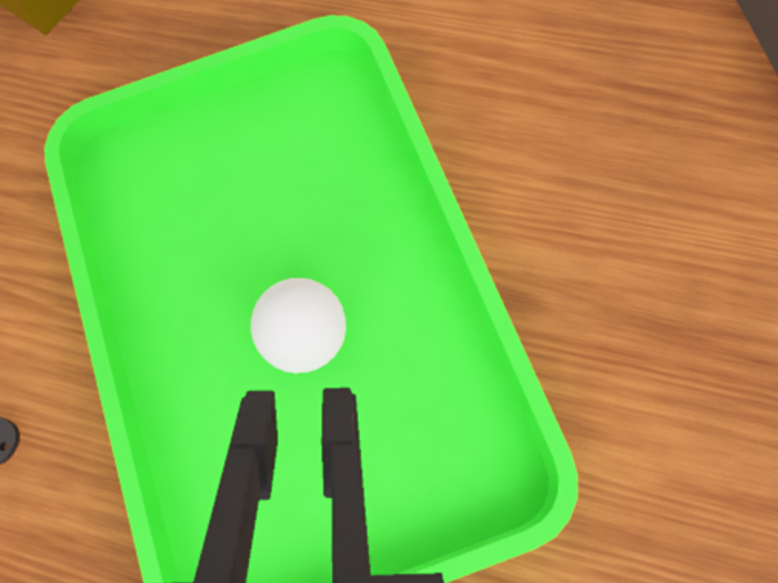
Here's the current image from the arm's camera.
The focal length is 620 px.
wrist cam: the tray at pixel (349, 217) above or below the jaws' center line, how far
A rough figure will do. 12 mm up
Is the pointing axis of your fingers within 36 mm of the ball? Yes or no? yes
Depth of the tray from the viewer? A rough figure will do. 298 mm
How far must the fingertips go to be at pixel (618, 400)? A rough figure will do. 172 mm
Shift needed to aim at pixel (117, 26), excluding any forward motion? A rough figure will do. 109 mm to the left; 99 mm up
